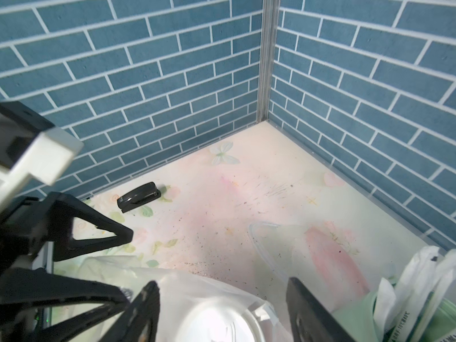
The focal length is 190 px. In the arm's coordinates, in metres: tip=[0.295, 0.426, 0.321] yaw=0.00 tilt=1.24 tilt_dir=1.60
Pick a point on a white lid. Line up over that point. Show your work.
White lid: at (217, 322)
Going straight down, the gripper lands at: (226, 330)
Offset right in the image ≈ -0.009 m
Offset up in the image ≈ 0.005 m
Image right, in the arm's axes = (cos(yaw), sin(yaw)) = (cos(0.00), sin(0.00)) = (1.000, 0.000)
Image up, in the arm's axes = (-sin(yaw), cos(yaw)) = (0.000, 1.000)
Move = offset right × image right + offset up × image up = -0.009 × (1.000, 0.000) + 0.005 × (0.000, 1.000) = (-0.009, 0.005) m
Goal = tip + move = (0.295, 0.426) + (-0.009, 0.005) = (0.286, 0.431) m
Distance to move = √((-0.009)² + 0.005²) = 0.010 m
Lined up already (within 0.02 m)? 0.010 < 0.02, so yes
